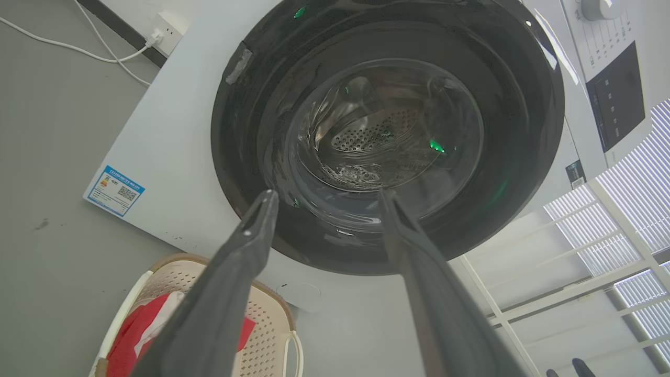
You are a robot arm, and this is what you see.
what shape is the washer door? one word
Round

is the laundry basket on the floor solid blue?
No, the basket is cream or beige.

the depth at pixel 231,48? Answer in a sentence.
Pixel 231,48 sits about 31.1 centimetres away.

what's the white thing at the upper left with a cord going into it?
It's a power socket with a plug in it.

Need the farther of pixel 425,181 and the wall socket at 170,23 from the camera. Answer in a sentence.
The wall socket at 170,23 is further away.

